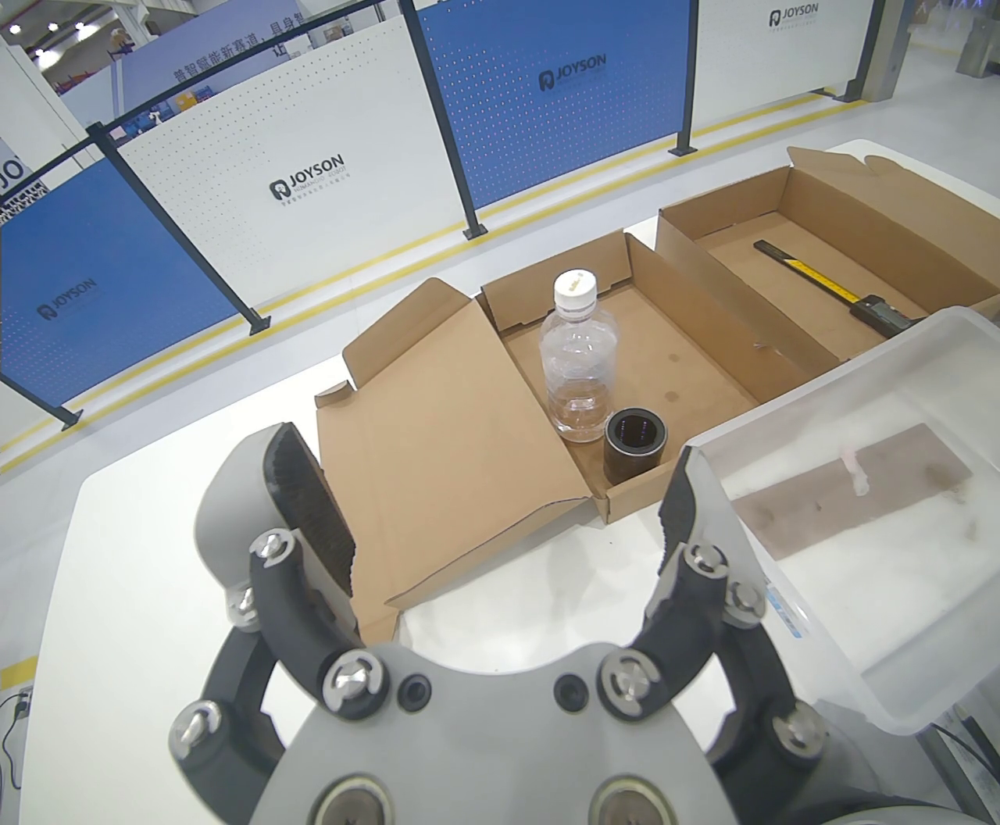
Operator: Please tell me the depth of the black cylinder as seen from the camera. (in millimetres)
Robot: 338 mm
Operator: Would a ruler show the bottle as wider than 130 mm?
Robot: No
